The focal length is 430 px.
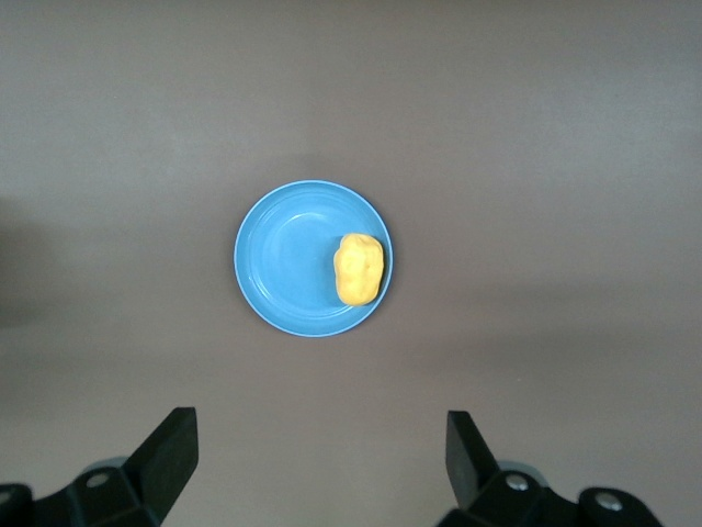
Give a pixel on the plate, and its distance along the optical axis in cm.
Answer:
(275,264), 55.4 cm

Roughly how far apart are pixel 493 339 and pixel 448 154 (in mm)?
253

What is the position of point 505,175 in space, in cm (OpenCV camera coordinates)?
(19.3, -11.5, 53.9)

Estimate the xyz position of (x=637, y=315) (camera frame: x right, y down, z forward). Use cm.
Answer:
(38.1, 6.8, 56.5)

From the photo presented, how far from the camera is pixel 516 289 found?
0.561 m

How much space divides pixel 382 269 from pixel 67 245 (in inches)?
16.41

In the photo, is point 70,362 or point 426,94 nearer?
point 426,94

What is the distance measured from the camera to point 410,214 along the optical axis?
54.8 cm

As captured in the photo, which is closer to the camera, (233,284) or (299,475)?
(233,284)

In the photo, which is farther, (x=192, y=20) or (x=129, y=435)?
(x=129, y=435)

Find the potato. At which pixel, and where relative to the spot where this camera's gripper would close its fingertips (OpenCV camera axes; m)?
(359,269), offset (0.017, -0.055, 0.344)

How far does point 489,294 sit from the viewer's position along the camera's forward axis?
0.563 meters

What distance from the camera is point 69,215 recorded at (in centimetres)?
55.1

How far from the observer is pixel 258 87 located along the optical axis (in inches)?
20.70

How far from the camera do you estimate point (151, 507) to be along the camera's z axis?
0.116 m

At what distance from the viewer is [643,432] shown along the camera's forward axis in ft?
1.934

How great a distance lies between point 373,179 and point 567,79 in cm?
26.9

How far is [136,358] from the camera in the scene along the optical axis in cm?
57.9

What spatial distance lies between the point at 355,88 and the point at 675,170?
419 millimetres
